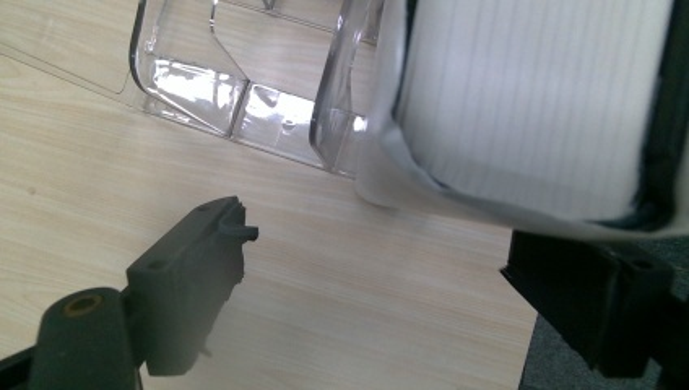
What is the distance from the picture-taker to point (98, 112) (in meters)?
0.274

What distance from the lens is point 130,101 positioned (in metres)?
0.272

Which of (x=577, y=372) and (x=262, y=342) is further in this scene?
(x=577, y=372)

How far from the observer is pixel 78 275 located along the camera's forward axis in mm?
273

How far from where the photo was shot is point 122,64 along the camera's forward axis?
0.273 m

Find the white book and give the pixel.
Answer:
(527, 114)

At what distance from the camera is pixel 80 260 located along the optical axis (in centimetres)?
27.3

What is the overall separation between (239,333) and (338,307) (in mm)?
77

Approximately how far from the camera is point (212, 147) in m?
0.268

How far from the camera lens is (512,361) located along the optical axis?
0.830 ft

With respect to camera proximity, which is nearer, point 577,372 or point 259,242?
point 259,242

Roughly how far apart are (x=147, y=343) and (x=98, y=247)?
0.259 metres

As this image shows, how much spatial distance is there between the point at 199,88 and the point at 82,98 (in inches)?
3.74

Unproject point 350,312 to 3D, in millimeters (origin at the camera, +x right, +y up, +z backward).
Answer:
(5, -87, -260)

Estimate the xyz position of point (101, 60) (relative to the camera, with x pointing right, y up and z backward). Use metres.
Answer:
(-0.190, 0.105, -0.274)

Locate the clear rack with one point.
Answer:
(268,90)

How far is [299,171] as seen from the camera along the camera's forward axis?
26.4cm
